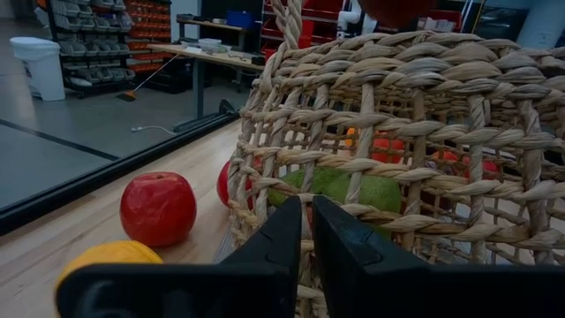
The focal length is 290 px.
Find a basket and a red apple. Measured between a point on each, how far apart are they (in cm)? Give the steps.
Basket: pixel (475, 126), depth ≈ 10.3 cm
Red apple: pixel (157, 204), depth ≈ 29.9 cm
Difference in the image plane ≈ 21.1 cm
Depth difference = 29.9 - 10.3 = 19.6 cm
Distance = √(difference in the image plane² + depth difference²) = √(21.1² + 19.6²) = 28.8 cm
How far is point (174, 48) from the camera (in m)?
2.40
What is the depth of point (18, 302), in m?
0.24
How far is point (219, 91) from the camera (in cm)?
373.5
